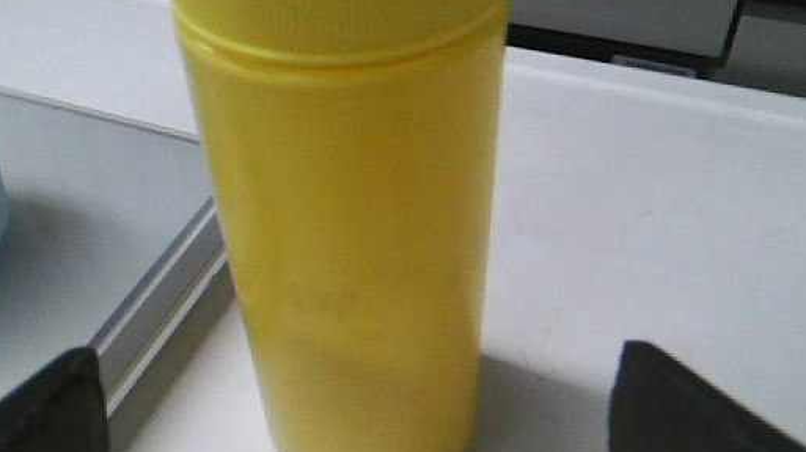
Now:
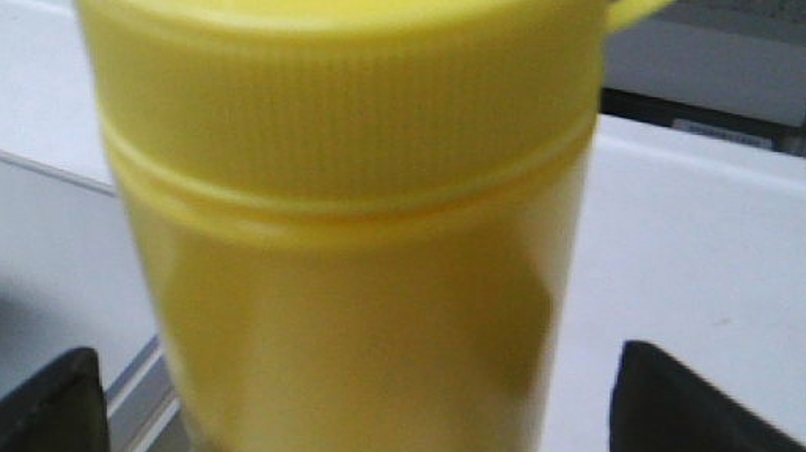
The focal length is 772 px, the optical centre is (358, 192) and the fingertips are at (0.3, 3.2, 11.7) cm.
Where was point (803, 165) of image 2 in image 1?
[720, 88]
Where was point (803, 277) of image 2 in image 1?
[715, 176]
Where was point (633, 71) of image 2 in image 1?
[576, 14]
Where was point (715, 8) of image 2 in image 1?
out of view
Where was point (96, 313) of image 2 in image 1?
[134, 216]
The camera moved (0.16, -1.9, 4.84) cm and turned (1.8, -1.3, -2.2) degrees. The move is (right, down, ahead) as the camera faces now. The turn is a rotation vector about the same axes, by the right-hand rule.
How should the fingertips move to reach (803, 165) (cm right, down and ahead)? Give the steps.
Match in image 1: (720, 88)
Lens distortion: small
Corrected for the turn = (720, 88) rotated by (-1.8, 1.3, 2.2) degrees = (744, 126)
Disparity in x = 744 − 803 = -59 px
Pixels from centre = 744 − 358 = 386 px
Depth = (focal length × move right − pixels from centre × move ahead) / disparity = (772 × 0.16 − 386 × 4.84) / (-59) = (123.52 − 1868.24) / (-59) = -1744.72 / (-59) = 29.6 cm
Right of the camera ≈ 16.8 cm
Down from the camera ≈ -1.0 cm
From the fingertips = (right, down, depth) − fingertips = (16.8, -1.0, 29.6) − (0.3, 3.2, 11.7) = (16.5, -4.2, 17.9) cm
Between the fingers? no
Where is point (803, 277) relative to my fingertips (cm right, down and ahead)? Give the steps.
Match in image 1: (715, 176)
Lens distortion: small
Corrected for the turn = (715, 176) rotated by (-1.8, 1.3, 2.2) degrees = (736, 214)
Disparity in x = 736 − 803 = -67 px
Pixels from centre = 736 − 358 = 378 px
Depth = (focal length × move right − pixels from centre × move ahead) / disparity = (772 × 0.16 − 378 × 4.84) / (-67) = (123.52 − 1829.52) / (-67) = -1706 / (-67) = 25.5 cm
Right of the camera ≈ 14.5 cm
Down from the camera ≈ 2.8 cm
From the fingertips = (right, down, depth) − fingertips = (14.5, 2.8, 25.5) − (0.3, 3.2, 11.7) = (14.2, -0.4, 13.8) cm
Between the fingers? no
